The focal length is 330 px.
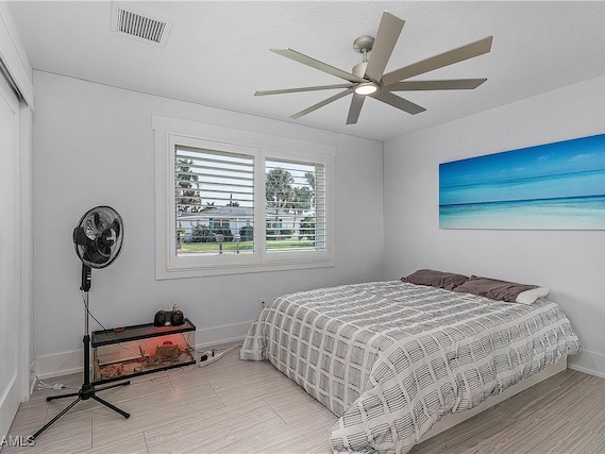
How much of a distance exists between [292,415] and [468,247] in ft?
8.96

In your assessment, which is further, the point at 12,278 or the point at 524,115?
the point at 524,115

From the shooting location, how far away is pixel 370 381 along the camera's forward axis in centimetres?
186

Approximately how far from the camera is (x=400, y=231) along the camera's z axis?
464 centimetres

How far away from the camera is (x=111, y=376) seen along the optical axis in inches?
106

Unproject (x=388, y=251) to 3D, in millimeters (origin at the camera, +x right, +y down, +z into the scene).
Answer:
(1250, 354, 4830)

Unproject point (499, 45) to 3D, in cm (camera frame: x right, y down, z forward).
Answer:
(138, -127, 234)

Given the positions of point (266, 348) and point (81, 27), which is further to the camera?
point (266, 348)

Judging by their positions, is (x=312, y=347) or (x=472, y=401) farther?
(x=312, y=347)

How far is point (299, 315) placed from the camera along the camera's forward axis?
2.69 meters

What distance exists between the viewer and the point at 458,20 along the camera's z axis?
2066 millimetres

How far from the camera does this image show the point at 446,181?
13.2 ft

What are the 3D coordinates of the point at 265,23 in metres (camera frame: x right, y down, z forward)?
(-0.23, -1.28, 2.10)

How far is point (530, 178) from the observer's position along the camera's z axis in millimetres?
3243

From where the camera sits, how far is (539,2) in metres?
1.91

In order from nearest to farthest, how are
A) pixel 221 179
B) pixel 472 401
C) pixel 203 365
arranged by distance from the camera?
1. pixel 472 401
2. pixel 203 365
3. pixel 221 179

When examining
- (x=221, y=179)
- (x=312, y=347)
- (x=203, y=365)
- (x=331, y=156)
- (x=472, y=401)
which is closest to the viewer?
(x=472, y=401)

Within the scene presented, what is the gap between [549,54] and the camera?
2.47 metres

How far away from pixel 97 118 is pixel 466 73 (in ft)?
10.5

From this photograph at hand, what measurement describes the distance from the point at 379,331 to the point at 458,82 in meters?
1.62

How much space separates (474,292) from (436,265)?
987 millimetres

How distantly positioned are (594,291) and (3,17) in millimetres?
4611

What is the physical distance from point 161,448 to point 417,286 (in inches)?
109
